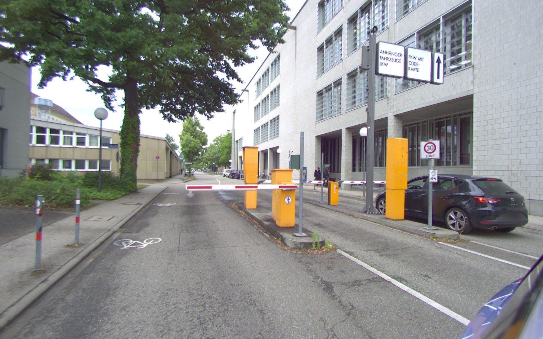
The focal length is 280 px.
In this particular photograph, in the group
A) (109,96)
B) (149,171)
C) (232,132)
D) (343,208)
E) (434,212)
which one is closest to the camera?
(434,212)

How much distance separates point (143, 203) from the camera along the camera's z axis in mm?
11321

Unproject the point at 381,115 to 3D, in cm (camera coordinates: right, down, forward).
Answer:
(725, -314, 1792)

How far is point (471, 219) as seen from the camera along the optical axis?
21.8 ft

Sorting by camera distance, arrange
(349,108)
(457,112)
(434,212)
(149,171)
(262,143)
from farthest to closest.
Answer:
(262,143), (149,171), (349,108), (457,112), (434,212)

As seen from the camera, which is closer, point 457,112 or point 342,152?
point 457,112

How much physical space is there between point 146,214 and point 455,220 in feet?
29.2

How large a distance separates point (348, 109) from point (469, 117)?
7800 mm

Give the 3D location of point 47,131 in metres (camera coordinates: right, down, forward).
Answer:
(-23.51, -3.57, 30.02)

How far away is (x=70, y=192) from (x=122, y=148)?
6.93 m

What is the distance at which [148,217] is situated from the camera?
27.9 feet

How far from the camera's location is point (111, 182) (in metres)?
14.3

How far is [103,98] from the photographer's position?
1871 cm

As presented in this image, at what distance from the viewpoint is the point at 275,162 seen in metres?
48.5

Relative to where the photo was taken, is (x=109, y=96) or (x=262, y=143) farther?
(x=262, y=143)

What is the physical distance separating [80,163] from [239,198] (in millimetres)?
35141

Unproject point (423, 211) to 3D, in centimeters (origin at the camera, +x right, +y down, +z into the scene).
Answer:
(431, 121, 777)

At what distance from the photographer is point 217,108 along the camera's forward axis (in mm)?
21606

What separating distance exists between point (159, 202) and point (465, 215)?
35.7ft

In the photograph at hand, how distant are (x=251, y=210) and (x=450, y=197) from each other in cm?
554

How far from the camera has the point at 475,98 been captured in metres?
12.0

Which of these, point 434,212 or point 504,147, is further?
point 504,147

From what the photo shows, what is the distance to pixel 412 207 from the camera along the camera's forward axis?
826 centimetres
